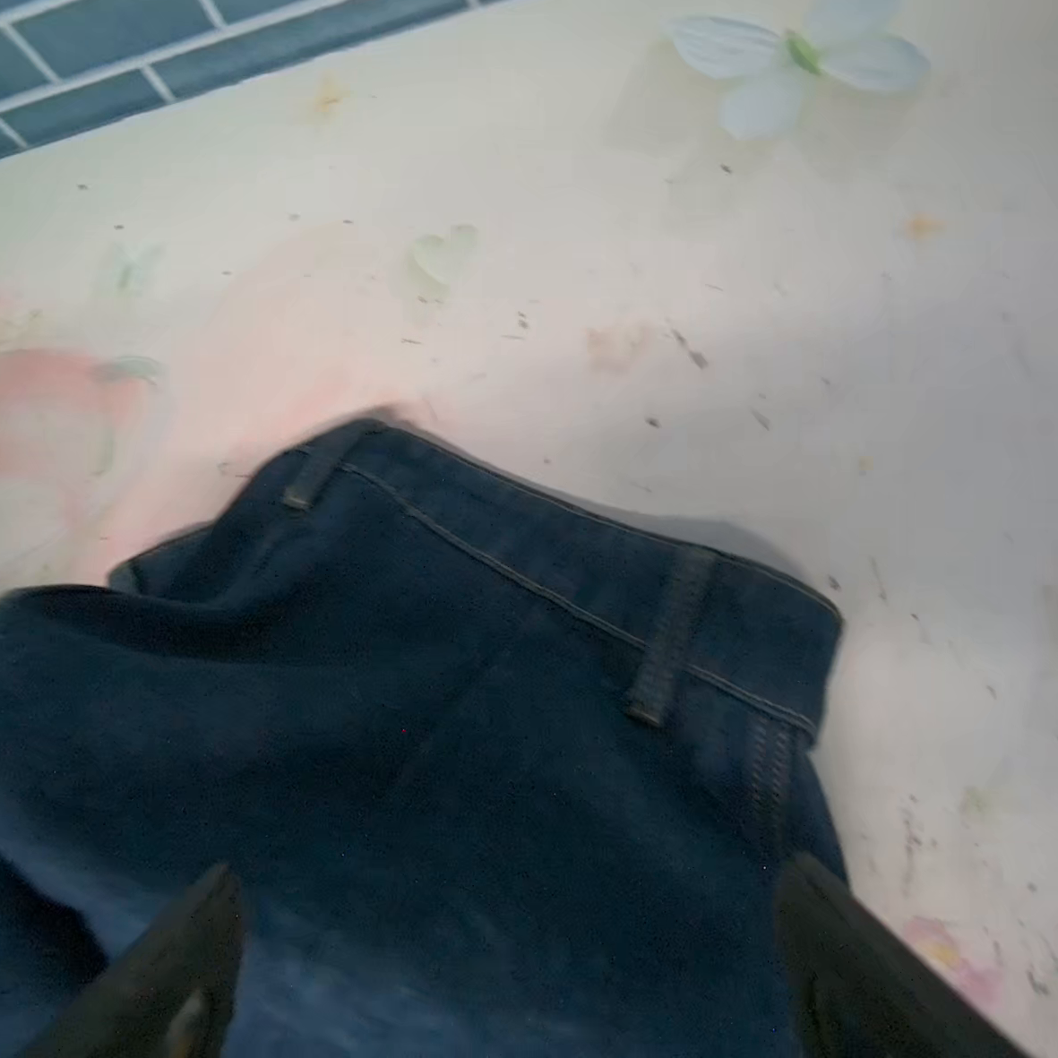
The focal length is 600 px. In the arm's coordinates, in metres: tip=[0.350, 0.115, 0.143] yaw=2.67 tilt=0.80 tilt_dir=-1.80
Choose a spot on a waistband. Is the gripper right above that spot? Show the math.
Waistband: at (728, 623)
Spot straight below the gripper: (587, 802)
Offset right in the image: about 0.054 m
Offset up in the image: about 0.057 m
Image right, in the arm's axes = (cos(yaw), sin(yaw)) = (cos(2.67), sin(2.67)) = (-0.891, 0.454)
Image up, in the arm's axes = (-sin(yaw), cos(yaw)) = (-0.454, -0.891)
Move = offset right * image right + offset up * image up = 0.054 * (-0.891, 0.454) + 0.057 * (-0.454, -0.891) = (-0.074, -0.026) m
New position = tip + move = (0.350, 0.115) + (-0.074, -0.026) = (0.276, 0.089) m
Distance to move = sqrt((-0.074)^2 + (-0.026)^2) = 0.078 m
Lined up (within 0.02 m)? 0.078 >= 0.02, so no
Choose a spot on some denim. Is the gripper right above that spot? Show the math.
Denim: at (465, 705)
Spot straight below the gripper: (587, 802)
Offset right in the image: about -0.035 m
Offset up in the image: about 0.031 m
Image right, in the arm's axes = (cos(yaw), sin(yaw)) = (cos(2.67), sin(2.67)) = (-0.891, 0.454)
Image up, in the arm's axes = (-sin(yaw), cos(yaw)) = (-0.454, -0.891)
Move = offset right * image right + offset up * image up = -0.035 * (-0.891, 0.454) + 0.031 * (-0.454, -0.891) = (0.017, -0.044) m
New position = tip + move = (0.350, 0.115) + (0.017, -0.044) = (0.367, 0.071) m
Distance to move = sqrt(0.017^2 + (-0.044)^2) = 0.047 m
Lined up (within 0.02 m)? 0.047 >= 0.02, so no
